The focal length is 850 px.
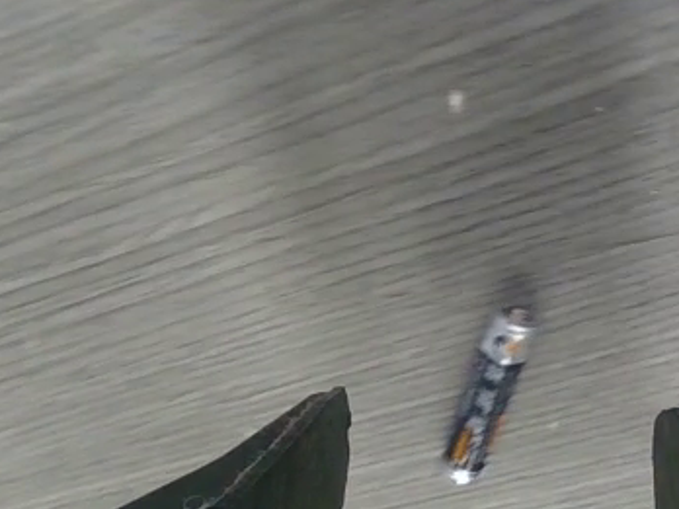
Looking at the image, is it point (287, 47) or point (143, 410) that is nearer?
point (287, 47)

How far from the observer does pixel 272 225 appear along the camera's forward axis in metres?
0.18

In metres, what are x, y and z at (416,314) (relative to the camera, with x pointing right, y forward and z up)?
(0.017, 0.179, -0.013)

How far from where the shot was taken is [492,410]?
0.18 metres

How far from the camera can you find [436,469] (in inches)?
7.56

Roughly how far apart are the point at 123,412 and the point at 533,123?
0.388 feet

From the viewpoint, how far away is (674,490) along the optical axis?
0.386ft

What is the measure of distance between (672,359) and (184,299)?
106 mm

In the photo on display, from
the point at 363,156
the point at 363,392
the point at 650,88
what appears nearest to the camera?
the point at 650,88

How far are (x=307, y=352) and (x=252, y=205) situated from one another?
0.03m

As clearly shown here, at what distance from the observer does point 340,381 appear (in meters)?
0.19

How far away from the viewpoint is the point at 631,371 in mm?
170

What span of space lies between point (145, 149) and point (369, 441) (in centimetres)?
7.9

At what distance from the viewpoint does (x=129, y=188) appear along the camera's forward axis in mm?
186

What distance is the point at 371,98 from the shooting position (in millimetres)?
165

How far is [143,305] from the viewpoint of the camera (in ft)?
0.65

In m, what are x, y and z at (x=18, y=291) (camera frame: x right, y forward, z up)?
(-0.069, 0.204, -0.009)

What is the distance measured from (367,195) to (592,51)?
52mm

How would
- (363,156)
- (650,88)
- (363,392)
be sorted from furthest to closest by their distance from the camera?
(363,392)
(363,156)
(650,88)

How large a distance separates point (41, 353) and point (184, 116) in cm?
7.0

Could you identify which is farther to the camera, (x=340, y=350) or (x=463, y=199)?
(x=340, y=350)

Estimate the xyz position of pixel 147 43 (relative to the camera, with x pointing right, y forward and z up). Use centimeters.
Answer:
(-3.5, 17.3, 3.9)

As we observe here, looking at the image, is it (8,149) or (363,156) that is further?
(8,149)
